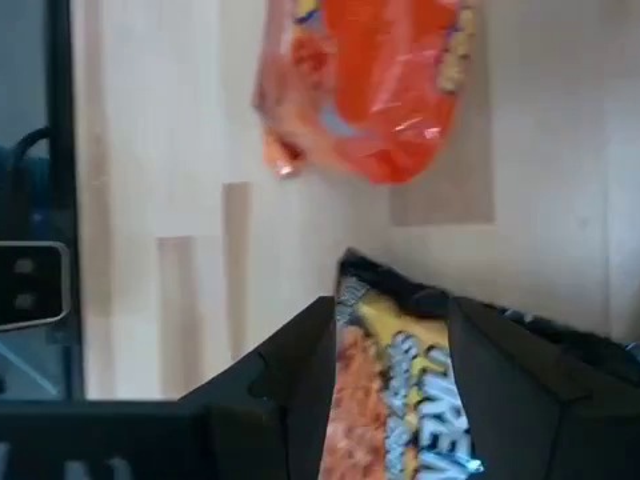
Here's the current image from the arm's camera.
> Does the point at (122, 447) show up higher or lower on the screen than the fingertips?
lower
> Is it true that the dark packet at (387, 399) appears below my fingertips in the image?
yes
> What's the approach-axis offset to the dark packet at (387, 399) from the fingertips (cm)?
3.5
